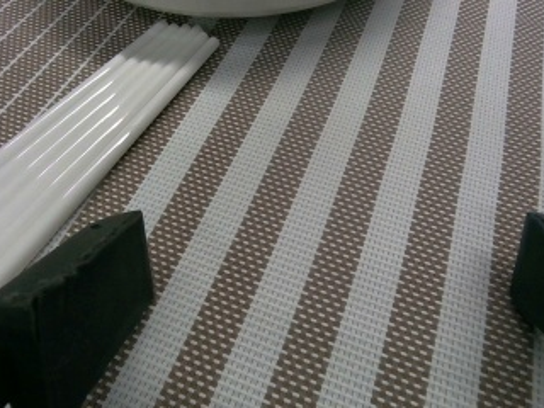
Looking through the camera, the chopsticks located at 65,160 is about 11.4 centimetres away.
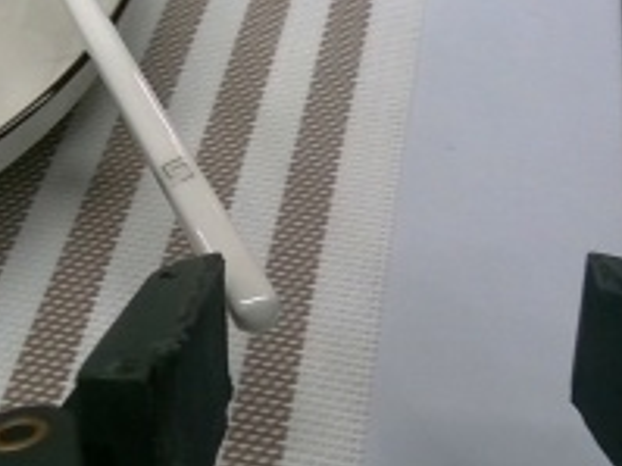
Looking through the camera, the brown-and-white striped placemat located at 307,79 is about 17.9 centimetres away.
